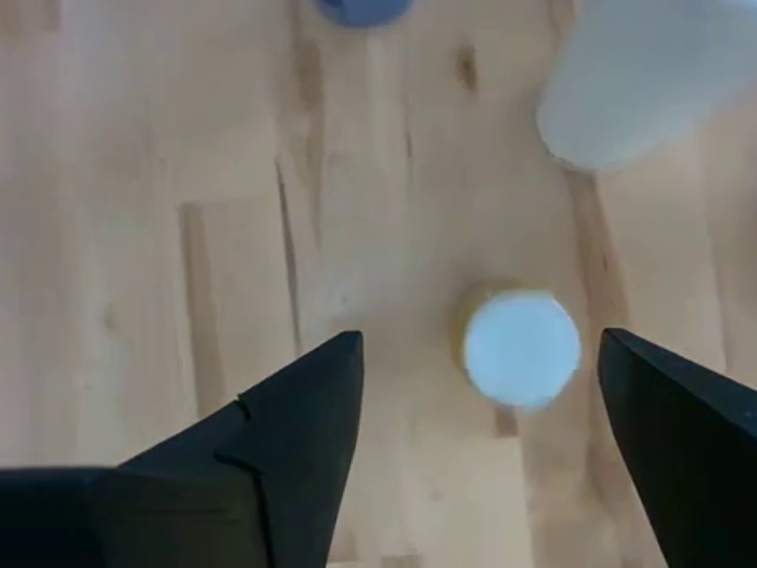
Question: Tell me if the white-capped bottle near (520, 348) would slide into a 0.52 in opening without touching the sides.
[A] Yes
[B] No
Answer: [B]

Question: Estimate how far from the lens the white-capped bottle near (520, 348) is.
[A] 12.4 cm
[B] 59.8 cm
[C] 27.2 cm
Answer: [A]

